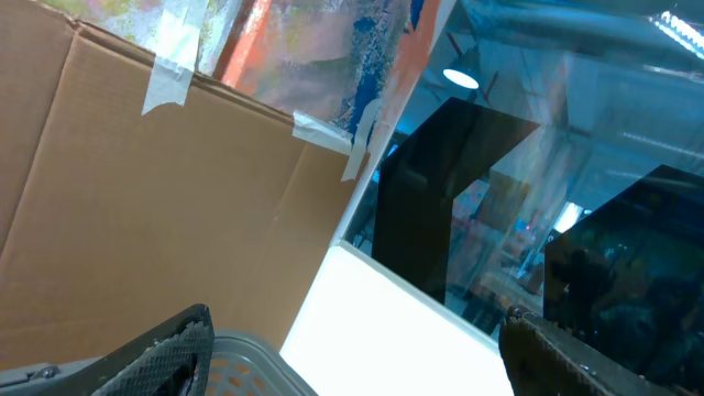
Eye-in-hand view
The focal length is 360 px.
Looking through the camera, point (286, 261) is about 76.9cm away.
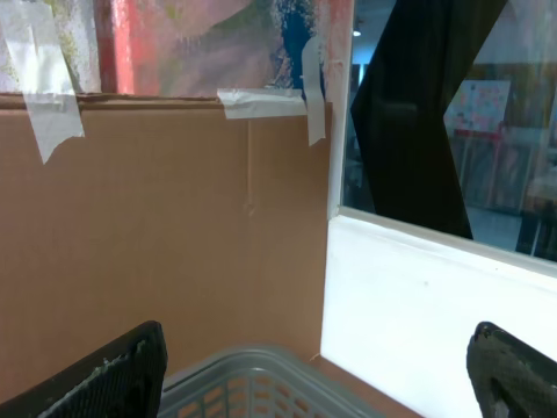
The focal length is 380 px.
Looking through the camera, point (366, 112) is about 76.7cm away.
